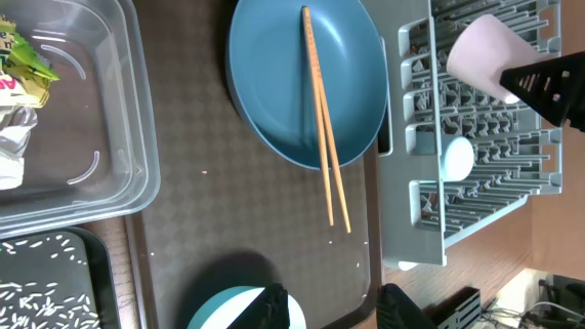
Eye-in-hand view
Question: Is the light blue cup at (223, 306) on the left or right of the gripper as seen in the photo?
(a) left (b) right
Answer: (a)

